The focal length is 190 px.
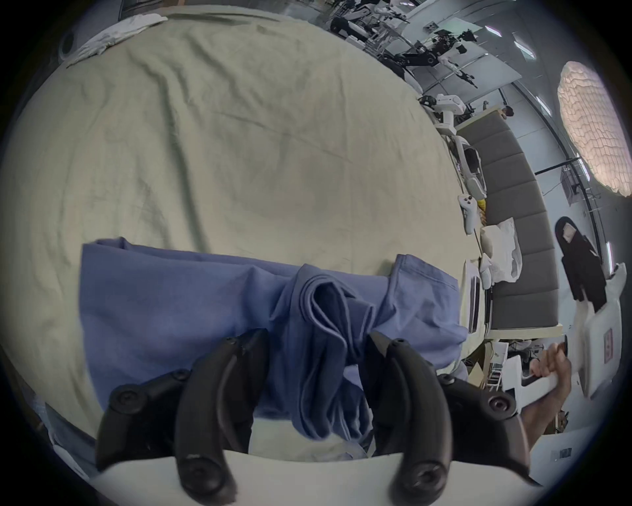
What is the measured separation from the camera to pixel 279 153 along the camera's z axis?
171mm

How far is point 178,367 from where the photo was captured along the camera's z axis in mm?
82

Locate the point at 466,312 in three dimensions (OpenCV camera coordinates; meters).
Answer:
(0.388, 0.152, 0.364)

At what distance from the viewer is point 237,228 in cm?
14.0

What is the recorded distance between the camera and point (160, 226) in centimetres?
10.8

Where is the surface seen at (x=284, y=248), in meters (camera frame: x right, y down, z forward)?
(-0.027, -0.004, 0.157)

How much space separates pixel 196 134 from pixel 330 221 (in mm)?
163

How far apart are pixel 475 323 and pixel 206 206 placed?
0.652 m

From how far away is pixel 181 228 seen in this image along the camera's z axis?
11.7 cm

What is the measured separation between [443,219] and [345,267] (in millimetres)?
313

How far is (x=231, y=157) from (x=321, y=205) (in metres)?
0.100

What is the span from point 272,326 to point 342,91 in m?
0.379

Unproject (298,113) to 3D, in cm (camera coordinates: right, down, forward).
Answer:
(-2.2, -17.7, 19.3)

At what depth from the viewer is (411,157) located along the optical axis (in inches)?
12.69

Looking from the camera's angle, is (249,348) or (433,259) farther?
(433,259)

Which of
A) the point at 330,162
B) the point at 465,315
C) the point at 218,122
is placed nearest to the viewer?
the point at 218,122

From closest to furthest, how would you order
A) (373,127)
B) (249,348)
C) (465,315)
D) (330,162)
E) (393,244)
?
(249,348)
(330,162)
(393,244)
(373,127)
(465,315)

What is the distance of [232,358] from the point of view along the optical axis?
0.064 meters

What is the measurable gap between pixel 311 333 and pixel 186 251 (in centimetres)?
10.4

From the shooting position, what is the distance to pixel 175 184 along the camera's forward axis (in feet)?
0.385

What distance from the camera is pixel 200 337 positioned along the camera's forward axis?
9.3 cm

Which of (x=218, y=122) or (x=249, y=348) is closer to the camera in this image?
(x=249, y=348)

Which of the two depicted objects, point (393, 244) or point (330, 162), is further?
point (393, 244)
